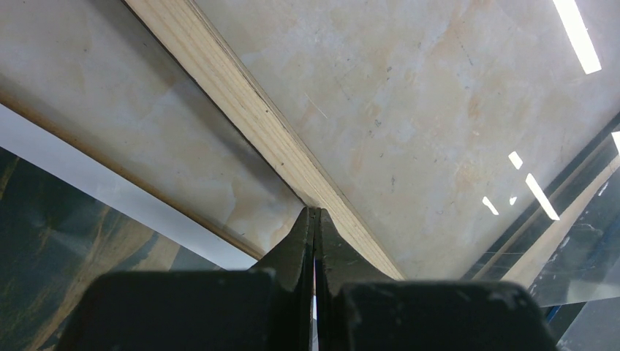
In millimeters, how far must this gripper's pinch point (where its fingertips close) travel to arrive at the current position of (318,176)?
20

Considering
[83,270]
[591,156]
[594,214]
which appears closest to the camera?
[83,270]

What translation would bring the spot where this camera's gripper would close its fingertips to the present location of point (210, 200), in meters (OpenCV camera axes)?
(-0.048, -0.008, -0.003)

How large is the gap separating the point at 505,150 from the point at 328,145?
14.5 cm

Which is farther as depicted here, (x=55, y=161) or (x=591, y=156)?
(x=591, y=156)

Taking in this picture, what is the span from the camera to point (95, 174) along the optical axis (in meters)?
0.118

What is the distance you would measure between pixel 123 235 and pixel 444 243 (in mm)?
202

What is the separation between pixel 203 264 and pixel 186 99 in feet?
0.250

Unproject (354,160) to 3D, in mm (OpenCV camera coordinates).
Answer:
(22, -8, 174)

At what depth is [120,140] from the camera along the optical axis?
0.122 meters

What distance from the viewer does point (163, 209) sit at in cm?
13.3

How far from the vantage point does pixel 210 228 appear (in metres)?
0.150

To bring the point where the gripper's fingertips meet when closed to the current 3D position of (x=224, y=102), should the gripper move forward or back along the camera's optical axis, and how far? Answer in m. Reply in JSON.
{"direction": "back", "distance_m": 0.021}

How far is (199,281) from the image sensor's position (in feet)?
0.108

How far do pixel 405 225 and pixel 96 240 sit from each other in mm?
168

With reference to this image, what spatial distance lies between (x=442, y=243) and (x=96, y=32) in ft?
0.756

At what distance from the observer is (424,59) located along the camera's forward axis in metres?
0.173

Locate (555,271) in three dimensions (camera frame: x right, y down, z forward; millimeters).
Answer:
(245, 98, 319)

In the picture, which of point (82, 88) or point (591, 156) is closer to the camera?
point (82, 88)

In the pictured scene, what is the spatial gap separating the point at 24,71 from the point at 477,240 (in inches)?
11.03

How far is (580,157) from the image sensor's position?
0.273 m

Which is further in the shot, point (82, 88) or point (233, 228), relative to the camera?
point (233, 228)

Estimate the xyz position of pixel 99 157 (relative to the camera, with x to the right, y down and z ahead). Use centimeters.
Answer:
(-8.3, -0.7, 12.1)

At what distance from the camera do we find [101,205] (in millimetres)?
124

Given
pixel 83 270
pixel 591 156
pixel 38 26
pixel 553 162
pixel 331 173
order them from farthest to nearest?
pixel 591 156 → pixel 553 162 → pixel 331 173 → pixel 83 270 → pixel 38 26

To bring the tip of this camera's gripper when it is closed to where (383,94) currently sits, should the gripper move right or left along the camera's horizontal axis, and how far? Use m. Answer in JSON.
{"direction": "right", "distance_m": 0.036}

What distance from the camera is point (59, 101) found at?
4.38 inches
